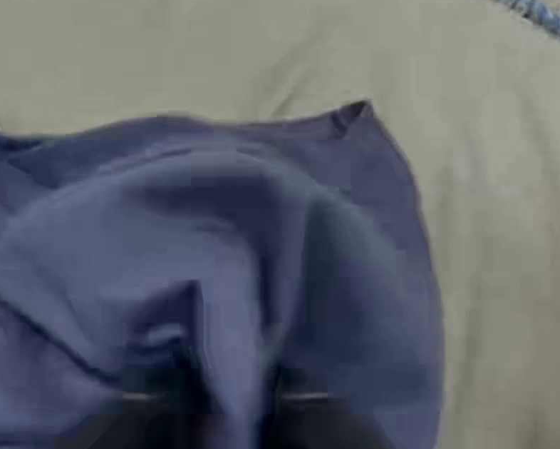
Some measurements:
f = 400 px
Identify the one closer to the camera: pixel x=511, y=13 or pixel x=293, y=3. Pixel x=293, y=3.
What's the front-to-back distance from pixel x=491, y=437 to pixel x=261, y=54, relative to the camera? 0.103 m.
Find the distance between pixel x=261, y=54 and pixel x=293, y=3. 0.079 m.
